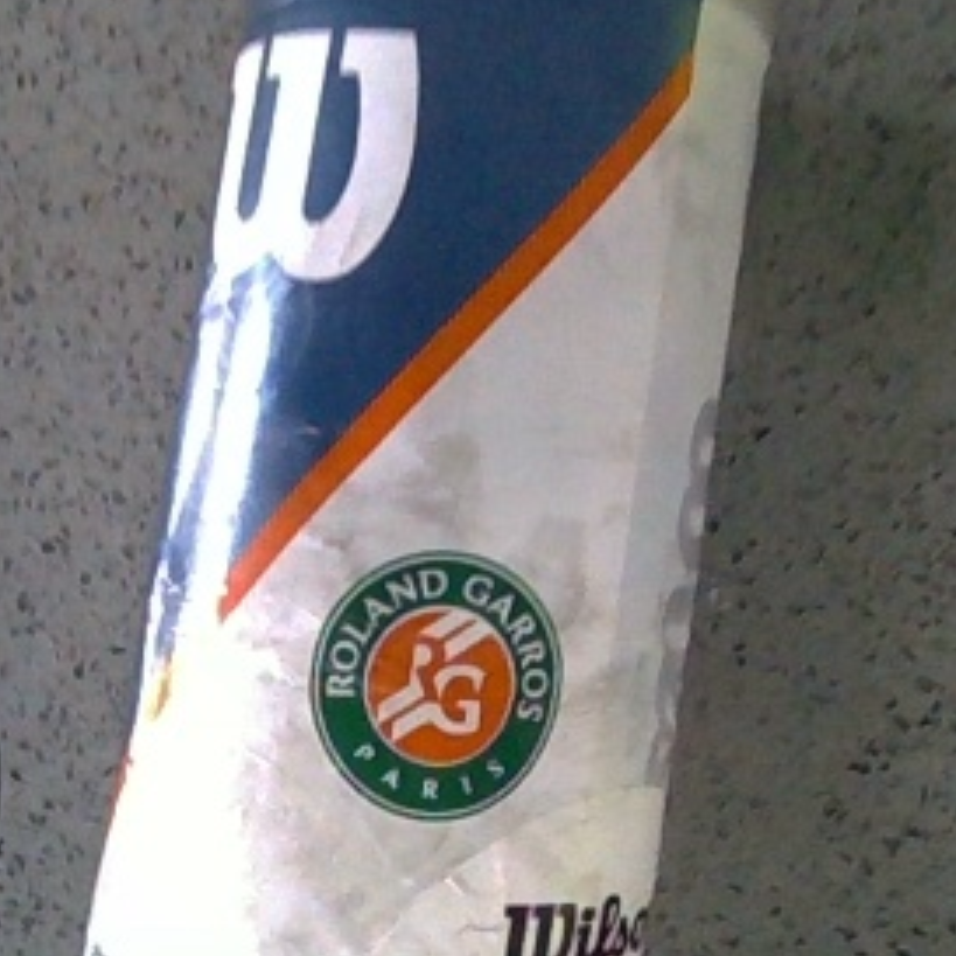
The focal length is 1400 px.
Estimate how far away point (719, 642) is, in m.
0.219
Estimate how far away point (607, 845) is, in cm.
16.7
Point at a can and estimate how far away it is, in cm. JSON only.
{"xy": [379, 877], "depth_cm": 15.8}
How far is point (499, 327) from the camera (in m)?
0.160
